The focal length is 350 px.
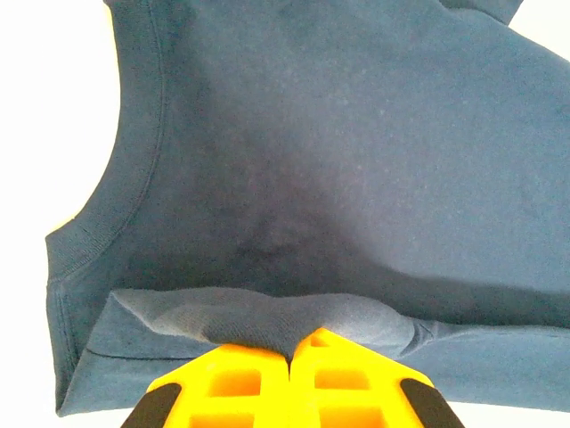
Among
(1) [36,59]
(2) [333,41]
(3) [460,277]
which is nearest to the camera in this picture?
(1) [36,59]

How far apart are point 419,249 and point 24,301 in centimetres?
26.4

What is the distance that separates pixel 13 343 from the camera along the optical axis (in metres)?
0.189

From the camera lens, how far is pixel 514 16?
11.44 inches

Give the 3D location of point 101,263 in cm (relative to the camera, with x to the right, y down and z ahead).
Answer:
(-10.6, 2.9, 20.1)

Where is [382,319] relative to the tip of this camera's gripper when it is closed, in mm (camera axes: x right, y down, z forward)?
(58, 30, 121)

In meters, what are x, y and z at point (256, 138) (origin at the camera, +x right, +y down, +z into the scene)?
(-0.018, -0.048, 0.226)

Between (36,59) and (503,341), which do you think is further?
(503,341)

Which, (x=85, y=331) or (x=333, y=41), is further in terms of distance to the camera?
(x=333, y=41)

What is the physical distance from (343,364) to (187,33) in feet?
0.676

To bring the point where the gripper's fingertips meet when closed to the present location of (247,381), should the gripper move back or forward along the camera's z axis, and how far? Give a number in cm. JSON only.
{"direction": "back", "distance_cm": 2.0}

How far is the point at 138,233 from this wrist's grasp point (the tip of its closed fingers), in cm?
14.5

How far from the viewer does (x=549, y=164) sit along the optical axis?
0.318m

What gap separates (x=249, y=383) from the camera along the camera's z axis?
2.90 inches

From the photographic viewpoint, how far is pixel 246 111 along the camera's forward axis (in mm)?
222

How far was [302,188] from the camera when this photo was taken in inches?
9.41

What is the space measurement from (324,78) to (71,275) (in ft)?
0.654

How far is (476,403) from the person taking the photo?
1.005 ft

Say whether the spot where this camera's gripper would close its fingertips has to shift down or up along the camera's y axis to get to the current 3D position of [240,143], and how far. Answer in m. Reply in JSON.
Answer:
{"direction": "up", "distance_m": 0.079}

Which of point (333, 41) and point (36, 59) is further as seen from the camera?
point (333, 41)

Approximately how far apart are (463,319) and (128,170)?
0.928 feet

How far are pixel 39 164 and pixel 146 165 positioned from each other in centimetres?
5.4

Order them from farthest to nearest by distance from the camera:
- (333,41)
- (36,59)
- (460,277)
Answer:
(460,277), (333,41), (36,59)

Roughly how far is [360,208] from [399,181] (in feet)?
0.128

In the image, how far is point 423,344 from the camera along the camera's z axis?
0.883 ft

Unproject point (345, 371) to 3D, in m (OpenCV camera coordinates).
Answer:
(0.012, 0.032, 0.072)

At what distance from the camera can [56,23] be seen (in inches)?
7.29
